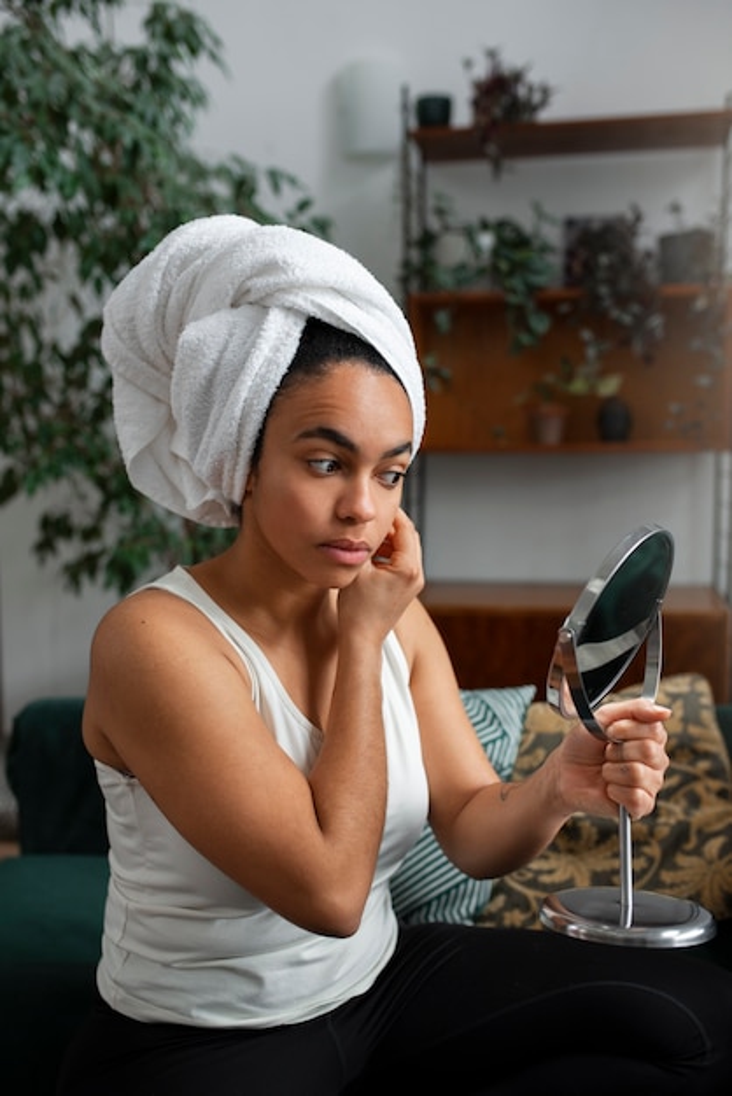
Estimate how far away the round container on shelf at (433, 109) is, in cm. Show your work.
Opposite edges: (415, 111), (451, 111)
Physical size ≈ 10.4 cm
Apparent size = 451 - 415 = 36 px
Focal length ≈ 1250 px
Distance = focal length × physical size / apparent size = 1250 × 10.4 / 36 = 361.1 cm
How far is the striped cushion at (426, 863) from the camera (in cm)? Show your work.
Opposite edges: (485, 690), (434, 922)
Physical size ≈ 33.3 cm
Apparent size = √((485 - 434)² + (922 - 690)²) = 238 px
Distance = focal length × physical size / apparent size = 1250 × 33.3 / 238 = 174.9 cm
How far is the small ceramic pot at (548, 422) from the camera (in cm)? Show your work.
Opposite edges: (548, 402), (548, 447)
Physical size ≈ 13.1 cm
Apparent size = 447 - 402 = 45 px
Distance = focal length × physical size / apparent size = 1250 × 13.1 / 45 = 363.9 cm
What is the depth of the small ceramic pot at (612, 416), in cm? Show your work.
Opposite edges: (615, 395), (615, 442)
Physical size ≈ 13.5 cm
Apparent size = 442 - 395 = 47 px
Distance = focal length × physical size / apparent size = 1250 × 13.5 / 47 = 359.0 cm
